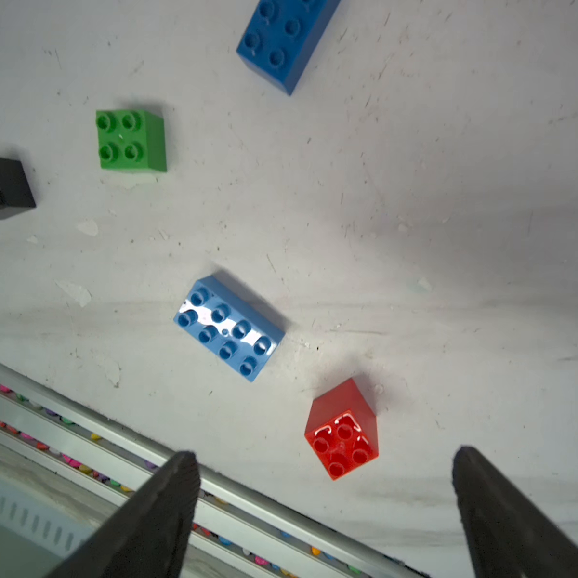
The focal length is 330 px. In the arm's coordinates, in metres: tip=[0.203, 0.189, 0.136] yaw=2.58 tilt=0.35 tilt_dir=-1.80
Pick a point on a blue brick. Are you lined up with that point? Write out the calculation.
Blue brick: at (288, 25)
Spot straight below the gripper: (347, 338)
Offset right in the picture ≈ -0.034 m
Offset up in the picture ≈ 0.168 m
Picture right, in the arm's axes = (cos(yaw), sin(yaw)) = (cos(2.58), sin(2.58)) = (-0.846, 0.533)
Picture up, in the arm's axes = (-sin(yaw), cos(yaw)) = (-0.533, -0.846)
Move = offset right × picture right + offset up × picture up = -0.034 × (-0.846, 0.533) + 0.168 × (-0.533, -0.846) = (-0.061, -0.160) m
Target = tip + move = (0.203, 0.189) + (-0.061, -0.160) = (0.142, 0.029) m
Distance to move = √((-0.061)² + (-0.160)²) = 0.171 m
Lined up (within 0.02 m)? 0.171 ≥ 0.02, so no
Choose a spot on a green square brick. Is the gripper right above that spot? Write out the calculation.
Green square brick: at (131, 131)
Spot straight below the gripper: (347, 338)
Offset right in the picture ≈ -0.130 m
Offset up in the picture ≈ 0.120 m
Picture right, in the arm's axes = (cos(yaw), sin(yaw)) = (cos(2.58), sin(2.58)) = (-0.846, 0.533)
Picture up, in the arm's axes = (-sin(yaw), cos(yaw)) = (-0.533, -0.846)
Move = offset right × picture right + offset up × picture up = -0.130 × (-0.846, 0.533) + 0.120 × (-0.533, -0.846) = (0.046, -0.171) m
Target = tip + move = (0.203, 0.189) + (0.046, -0.171) = (0.249, 0.018) m
Distance to move = √(0.046² + (-0.171)²) = 0.177 m
Lined up (within 0.02 m)? 0.177 ≥ 0.02, so no
